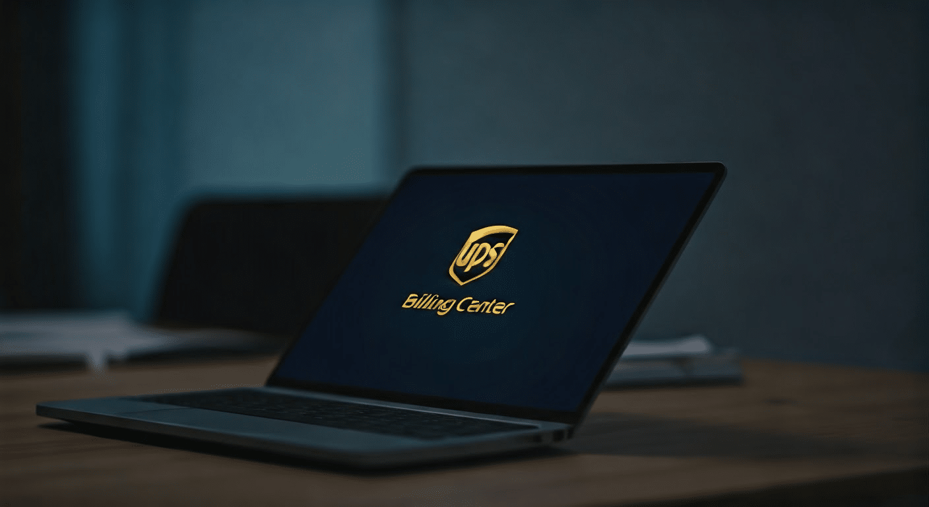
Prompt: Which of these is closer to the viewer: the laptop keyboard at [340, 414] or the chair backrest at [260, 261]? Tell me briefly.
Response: The nearer one is the laptop keyboard.

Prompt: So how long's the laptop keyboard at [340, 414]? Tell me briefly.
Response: Approximately 23.8 centimeters.

